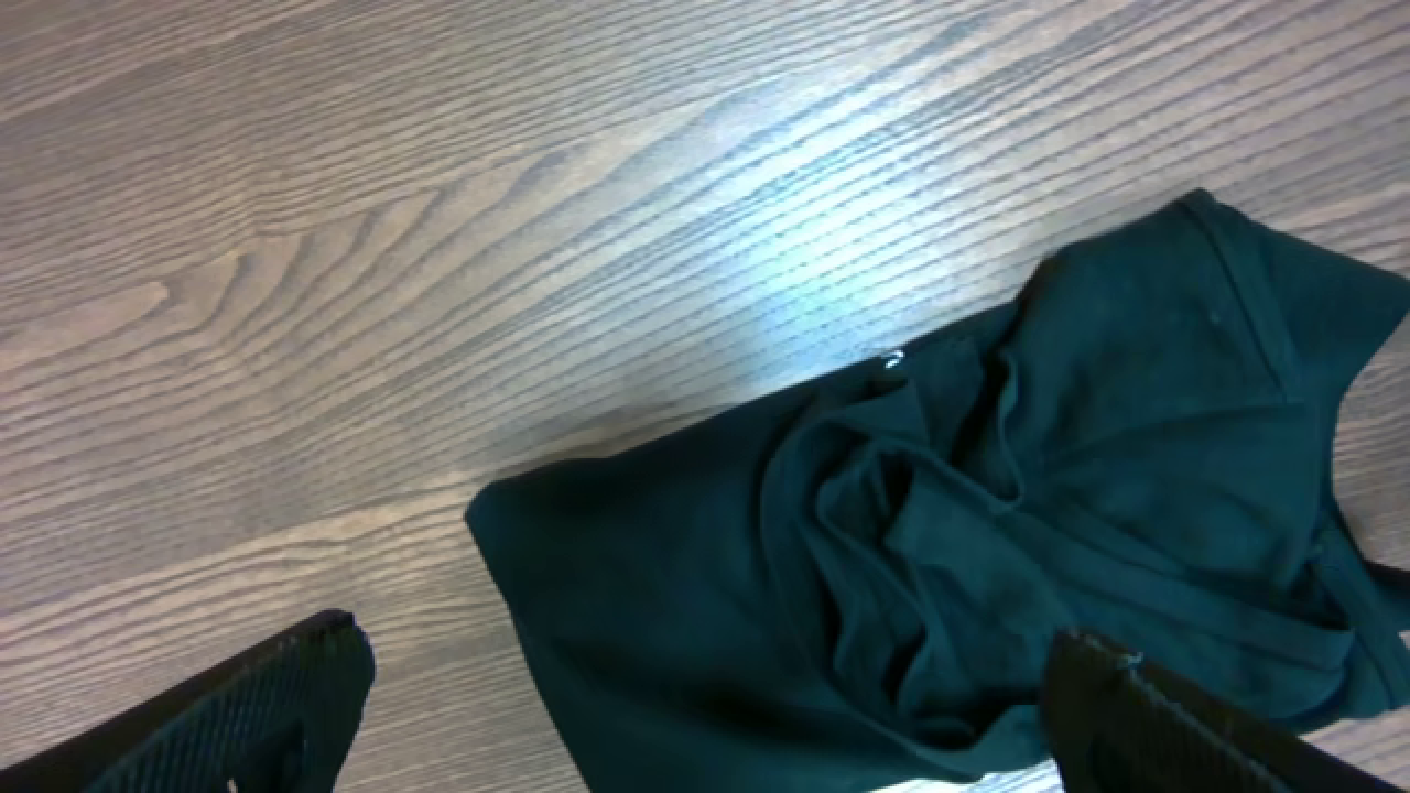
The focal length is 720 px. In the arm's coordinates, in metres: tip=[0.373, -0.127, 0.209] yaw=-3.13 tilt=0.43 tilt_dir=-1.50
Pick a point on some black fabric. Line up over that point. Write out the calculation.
Black fabric: pixel (796, 582)
Where the gripper would land: (716, 470)
Error right in the image ≈ 0.030 m
Error up in the image ≈ -0.038 m
Image right, in the arm's axes = (cos(yaw), sin(yaw)) = (cos(-3.13), sin(-3.13)) = (-1.000, -0.012)
Image up, in the arm's axes = (-sin(yaw), cos(yaw)) = (0.012, -1.000)
Move = error right * image right + error up * image up = 0.030 * (-1.000, -0.012) + (-0.038) * (0.012, -1.000) = (-0.030, 0.038) m
Goal = tip + move = (0.373, -0.127) + (-0.030, 0.038) = (0.343, -0.089) m
Distance to move = sqrt((-0.030)^2 + 0.038^2) = 0.048 m
Lined up before moving (within 0.02 m)? 0.048 >= 0.02, so no
